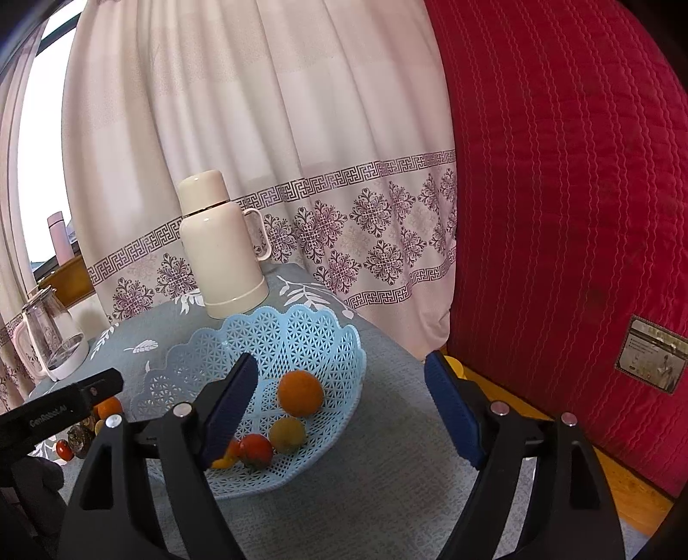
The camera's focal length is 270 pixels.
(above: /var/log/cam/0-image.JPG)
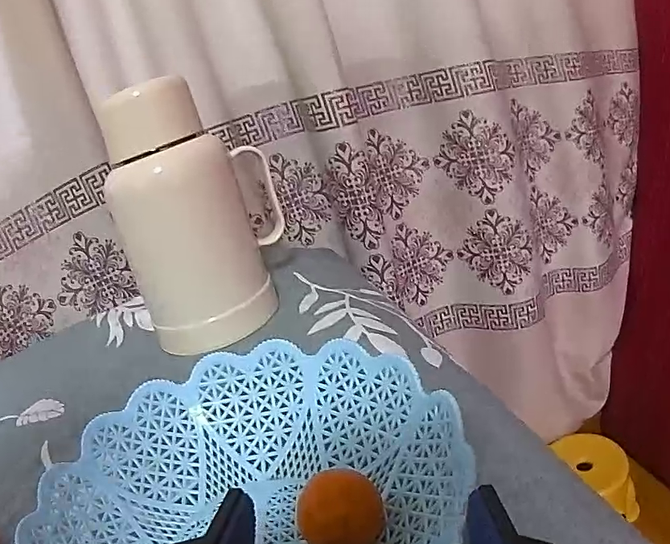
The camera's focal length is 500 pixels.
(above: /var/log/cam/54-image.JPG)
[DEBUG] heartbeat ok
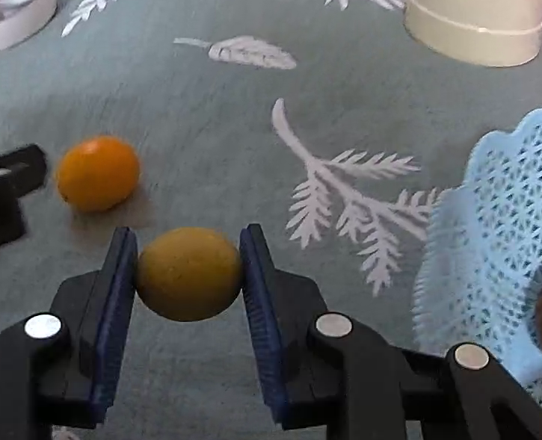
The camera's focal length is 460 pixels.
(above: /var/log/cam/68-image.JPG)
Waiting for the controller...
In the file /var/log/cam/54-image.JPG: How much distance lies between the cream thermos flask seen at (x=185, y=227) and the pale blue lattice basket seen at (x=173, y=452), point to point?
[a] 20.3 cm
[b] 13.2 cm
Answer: a
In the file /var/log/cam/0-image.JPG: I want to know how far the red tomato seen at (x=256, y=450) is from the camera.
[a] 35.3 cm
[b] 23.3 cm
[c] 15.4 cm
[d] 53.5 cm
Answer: c
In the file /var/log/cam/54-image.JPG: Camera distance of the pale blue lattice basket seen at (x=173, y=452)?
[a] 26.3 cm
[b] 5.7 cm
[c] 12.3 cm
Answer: a
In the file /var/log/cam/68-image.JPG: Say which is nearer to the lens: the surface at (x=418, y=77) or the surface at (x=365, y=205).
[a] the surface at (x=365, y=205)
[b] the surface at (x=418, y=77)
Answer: a
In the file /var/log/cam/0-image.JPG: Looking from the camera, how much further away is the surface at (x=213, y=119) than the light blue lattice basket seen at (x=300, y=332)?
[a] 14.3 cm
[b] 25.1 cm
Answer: b
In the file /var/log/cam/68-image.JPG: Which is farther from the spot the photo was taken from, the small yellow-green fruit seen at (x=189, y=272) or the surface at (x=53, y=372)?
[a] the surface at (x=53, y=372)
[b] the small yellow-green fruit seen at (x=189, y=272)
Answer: b
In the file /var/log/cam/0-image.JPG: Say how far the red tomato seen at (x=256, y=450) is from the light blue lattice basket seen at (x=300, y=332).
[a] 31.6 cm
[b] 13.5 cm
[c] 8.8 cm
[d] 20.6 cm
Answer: b
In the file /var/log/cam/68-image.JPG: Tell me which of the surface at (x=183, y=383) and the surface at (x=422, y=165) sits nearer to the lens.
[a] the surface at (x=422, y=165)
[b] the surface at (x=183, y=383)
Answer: b
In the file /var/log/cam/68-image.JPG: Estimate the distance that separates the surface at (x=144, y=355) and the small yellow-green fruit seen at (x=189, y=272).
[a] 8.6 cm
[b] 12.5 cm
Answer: a
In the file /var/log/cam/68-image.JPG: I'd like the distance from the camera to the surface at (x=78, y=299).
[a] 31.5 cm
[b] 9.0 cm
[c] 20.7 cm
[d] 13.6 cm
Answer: b
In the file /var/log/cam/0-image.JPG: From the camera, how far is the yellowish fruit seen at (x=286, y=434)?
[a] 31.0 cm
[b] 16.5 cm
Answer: b
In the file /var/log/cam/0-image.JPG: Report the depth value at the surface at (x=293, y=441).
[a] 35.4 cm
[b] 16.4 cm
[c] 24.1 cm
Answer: b
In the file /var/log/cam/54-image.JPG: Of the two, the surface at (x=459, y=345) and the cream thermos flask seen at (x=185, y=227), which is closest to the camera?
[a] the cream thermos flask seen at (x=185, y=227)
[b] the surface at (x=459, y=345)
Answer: a
